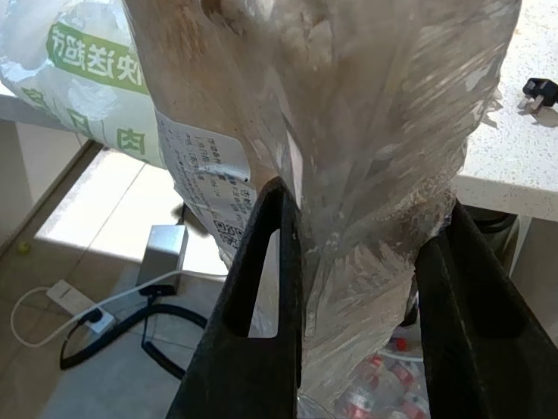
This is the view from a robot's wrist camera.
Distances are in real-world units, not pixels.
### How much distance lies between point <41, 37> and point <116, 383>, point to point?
37.4 inches

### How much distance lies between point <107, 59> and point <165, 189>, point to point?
46.5 inches

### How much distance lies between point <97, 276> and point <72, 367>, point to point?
9.8 inches

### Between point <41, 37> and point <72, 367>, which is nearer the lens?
point <41, 37>

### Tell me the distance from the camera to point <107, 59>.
14.6 inches

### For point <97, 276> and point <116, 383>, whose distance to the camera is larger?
point <97, 276>

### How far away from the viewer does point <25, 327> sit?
49.9 inches

